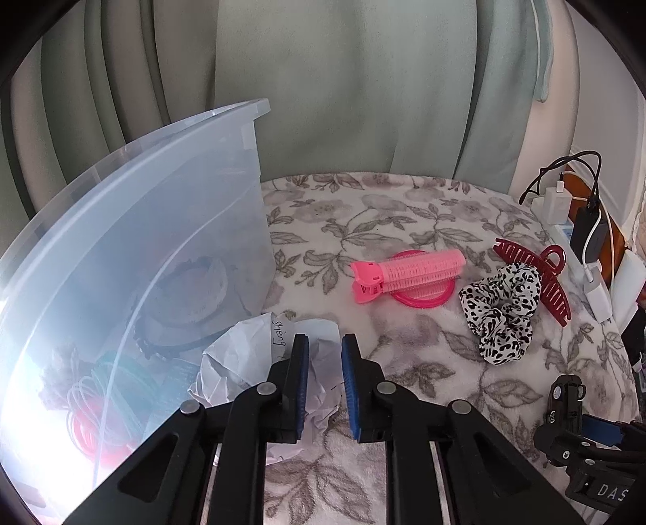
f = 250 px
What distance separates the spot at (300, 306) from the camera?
22cm.

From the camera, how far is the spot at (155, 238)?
8cm.

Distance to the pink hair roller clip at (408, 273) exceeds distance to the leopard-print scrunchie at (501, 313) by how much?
5cm.

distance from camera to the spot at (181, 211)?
9cm.

